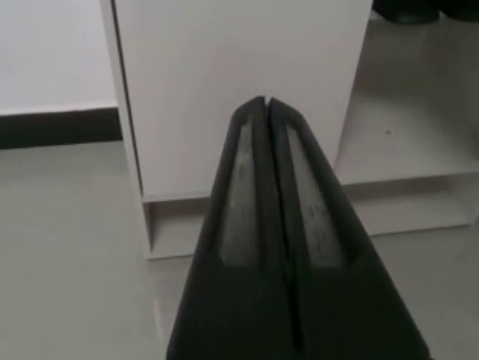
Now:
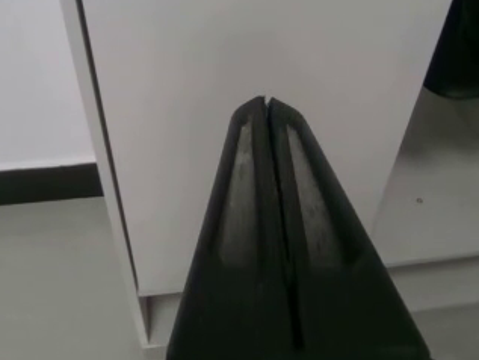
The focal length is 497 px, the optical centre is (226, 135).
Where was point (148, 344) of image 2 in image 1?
[151, 254]
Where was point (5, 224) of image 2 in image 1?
[26, 162]
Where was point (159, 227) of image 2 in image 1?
[165, 126]
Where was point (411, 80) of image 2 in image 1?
out of view
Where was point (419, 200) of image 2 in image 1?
[387, 131]
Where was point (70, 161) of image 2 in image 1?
[84, 105]
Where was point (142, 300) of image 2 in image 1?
[150, 206]
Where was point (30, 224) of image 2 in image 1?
[49, 162]
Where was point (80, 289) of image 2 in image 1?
[94, 213]
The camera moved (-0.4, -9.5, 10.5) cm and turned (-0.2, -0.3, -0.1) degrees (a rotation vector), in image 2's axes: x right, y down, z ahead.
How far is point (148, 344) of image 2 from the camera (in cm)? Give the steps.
Match in image 1: (151, 254)
Lens distortion: small
With the camera's turn undone = (151, 254) rotated by (0.2, 0.3, 0.1) degrees = (154, 252)
Parallax in y = 252 - 344 = -92 px
Pixels from centre = 252 - 135 = 117 px
Depth = (focal length * move down - pixels from centre * move ahead) / parallax = (497 * (-9.5) - 117 * 10.5) / (-92) = (-4721.5 - 1228.5) / (-92) = -5950 / (-92) = 64.7 cm
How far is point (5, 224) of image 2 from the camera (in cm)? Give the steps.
Match in image 1: (26, 162)
Lens distortion: small
With the camera's turn undone = (26, 162) rotated by (0.2, 0.3, 0.1) degrees = (29, 160)
Parallax in y = 160 - 224 = -64 px
Pixels from centre = 160 - 135 = 25 px
Depth = (focal length * move down - pixels from centre * move ahead) / parallax = (497 * (-9.5) - 25 * 10.5) / (-64) = (-4721.5 - 262.5) / (-64) = -4984 / (-64) = 77.9 cm
